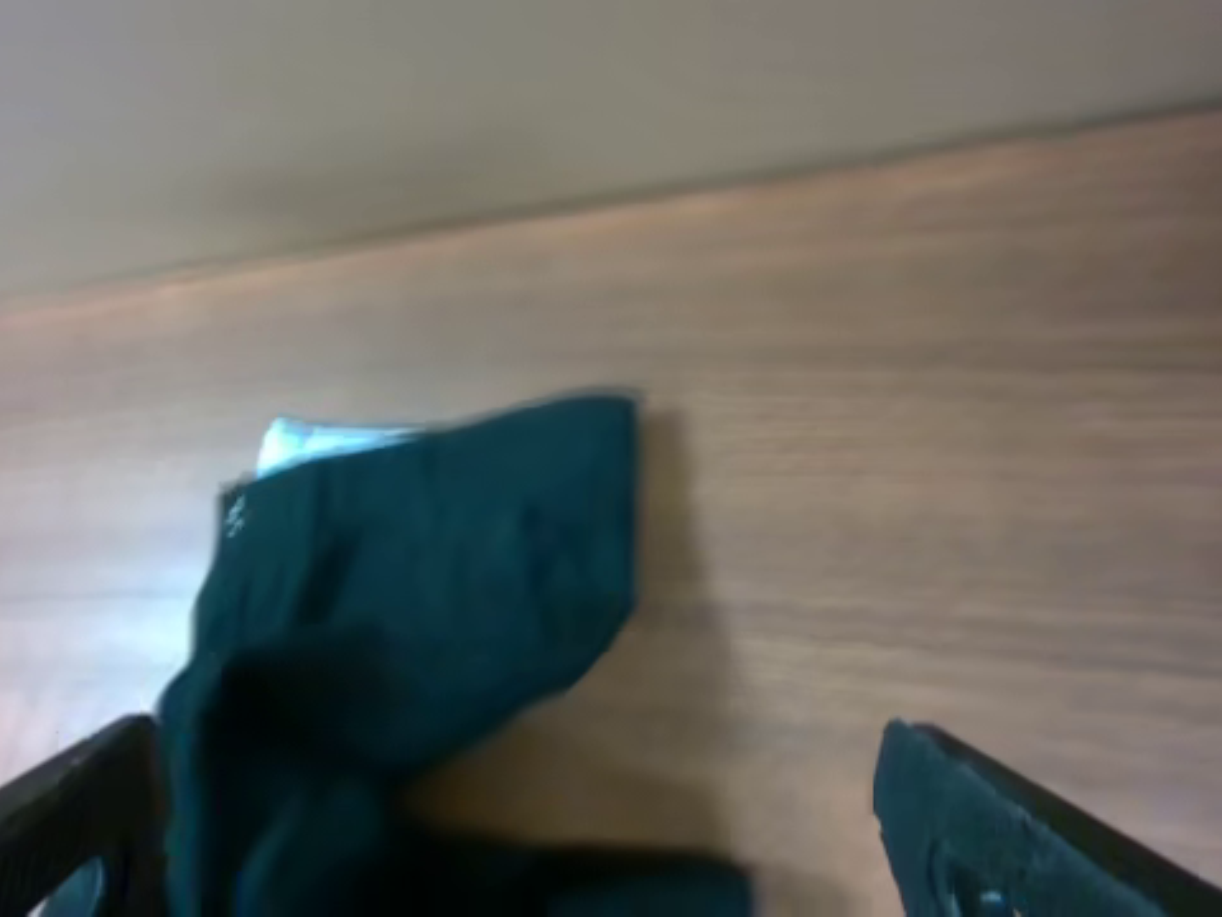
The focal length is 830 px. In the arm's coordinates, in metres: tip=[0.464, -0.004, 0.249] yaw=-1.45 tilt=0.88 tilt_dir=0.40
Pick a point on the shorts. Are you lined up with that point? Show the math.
Shorts: pixel (398, 640)
Going straight down, the gripper lands at: (758, 798)
Error right in the picture ≈ -0.155 m
Error up in the picture ≈ 0.068 m
Picture right, in the arm's axes = (cos(yaw), sin(yaw)) = (cos(-1.45), sin(-1.45)) = (0.121, -0.993)
Picture up, in the arm's axes = (-sin(yaw), cos(yaw)) = (0.993, 0.121)
Move = error right × picture right + error up × picture up = -0.155 × (0.121, -0.993) + 0.068 × (0.993, 0.121) = (0.049, 0.162) m
Goal = tip + move = (0.464, -0.004) + (0.049, 0.162) = (0.513, 0.158) m
Distance to move = √(0.049² + 0.162²) = 0.169 m
Lined up (within 0.02 m)? 0.169 ≥ 0.02, so no
